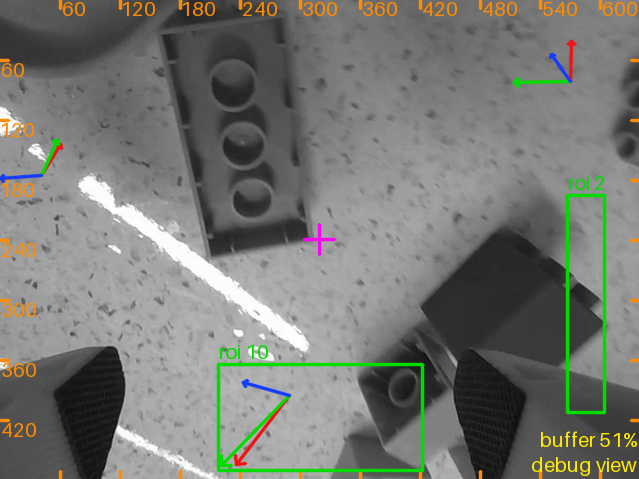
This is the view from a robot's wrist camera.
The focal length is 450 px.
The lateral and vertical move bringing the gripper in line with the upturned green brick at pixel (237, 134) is 0.014 m to the left and 0.036 m up.
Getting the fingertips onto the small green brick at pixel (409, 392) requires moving 0.043 m to the right, 0.058 m down and 0.045 m forward.
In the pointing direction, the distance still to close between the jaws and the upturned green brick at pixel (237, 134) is 0.049 m.
